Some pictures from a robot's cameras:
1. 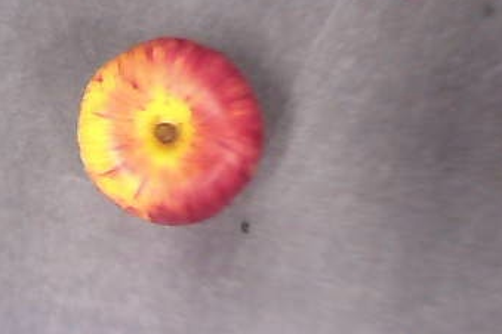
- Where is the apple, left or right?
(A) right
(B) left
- B
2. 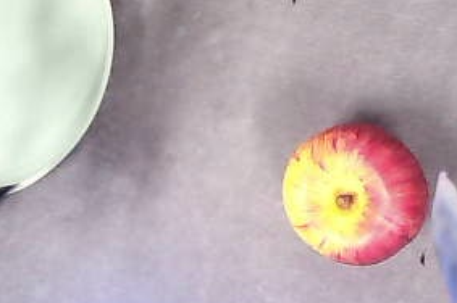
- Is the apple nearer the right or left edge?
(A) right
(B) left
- A
